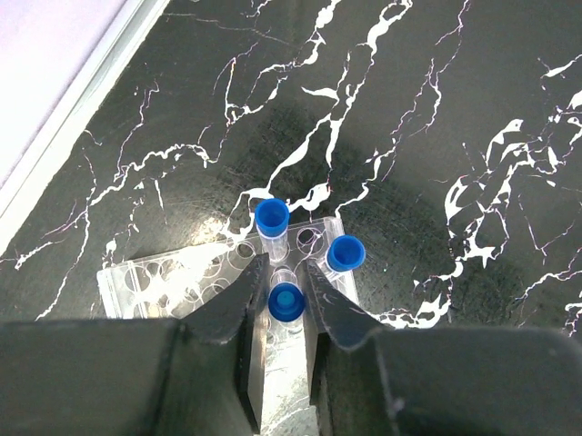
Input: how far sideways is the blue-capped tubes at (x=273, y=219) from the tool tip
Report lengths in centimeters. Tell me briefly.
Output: For the blue-capped tubes at (x=273, y=219): 0.6 cm to the left.
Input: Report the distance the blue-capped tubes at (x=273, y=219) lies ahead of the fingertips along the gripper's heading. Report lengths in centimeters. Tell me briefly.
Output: About 0.8 cm.
